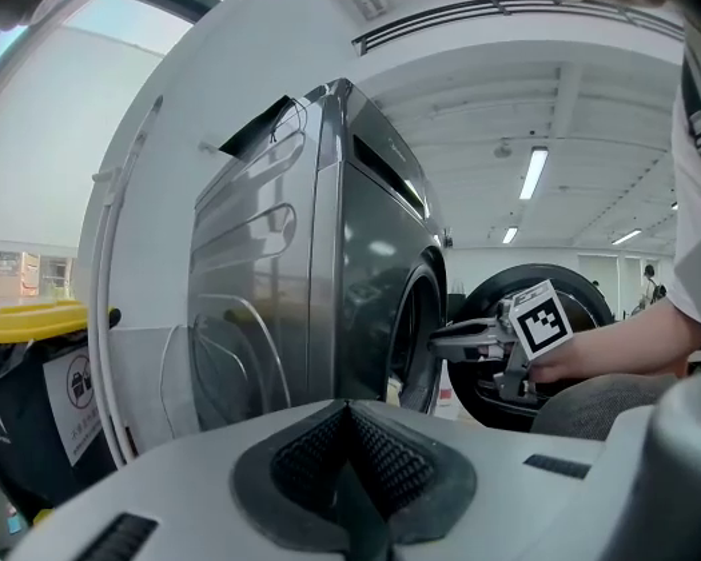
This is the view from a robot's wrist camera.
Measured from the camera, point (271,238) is 20.5 cm away.
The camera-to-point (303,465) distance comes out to 6.3 cm.
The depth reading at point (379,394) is 20.8 cm.
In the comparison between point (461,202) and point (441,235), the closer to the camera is point (441,235).
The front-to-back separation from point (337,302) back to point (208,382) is 15.6 cm.
